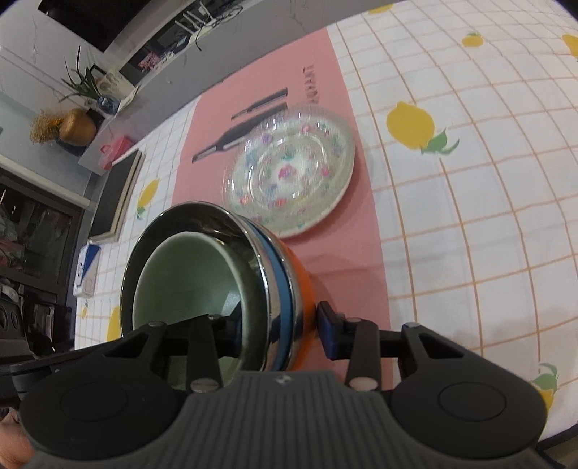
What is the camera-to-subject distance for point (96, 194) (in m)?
2.000

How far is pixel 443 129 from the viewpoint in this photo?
0.686 feet

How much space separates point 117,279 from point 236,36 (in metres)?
1.330

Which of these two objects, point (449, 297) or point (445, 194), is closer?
point (449, 297)

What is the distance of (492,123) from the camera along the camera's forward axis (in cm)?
18.2

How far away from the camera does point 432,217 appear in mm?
192

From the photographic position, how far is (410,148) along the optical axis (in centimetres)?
22.3

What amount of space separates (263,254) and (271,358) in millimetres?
47

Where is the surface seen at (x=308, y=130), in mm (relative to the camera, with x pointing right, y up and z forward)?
(25, 120, 270)

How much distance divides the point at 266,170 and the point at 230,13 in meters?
1.376

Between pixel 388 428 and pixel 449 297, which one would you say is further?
pixel 449 297

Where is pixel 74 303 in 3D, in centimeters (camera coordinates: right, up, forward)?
(-167.2, -48.3, 162.8)

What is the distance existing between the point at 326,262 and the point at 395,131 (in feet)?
0.480

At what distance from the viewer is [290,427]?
0.139ft

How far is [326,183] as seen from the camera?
23.8cm

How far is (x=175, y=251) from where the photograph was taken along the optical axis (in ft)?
0.521

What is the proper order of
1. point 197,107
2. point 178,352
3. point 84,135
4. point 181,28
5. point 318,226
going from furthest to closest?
point 84,135 > point 181,28 > point 197,107 > point 318,226 > point 178,352

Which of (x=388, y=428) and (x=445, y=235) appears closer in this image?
(x=388, y=428)

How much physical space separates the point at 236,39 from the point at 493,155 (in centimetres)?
143.7

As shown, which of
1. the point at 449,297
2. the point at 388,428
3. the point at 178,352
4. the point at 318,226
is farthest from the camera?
the point at 318,226

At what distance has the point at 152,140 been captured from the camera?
54.8cm

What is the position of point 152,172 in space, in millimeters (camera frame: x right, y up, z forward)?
(-261, 138, 477)

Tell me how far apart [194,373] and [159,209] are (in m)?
0.407
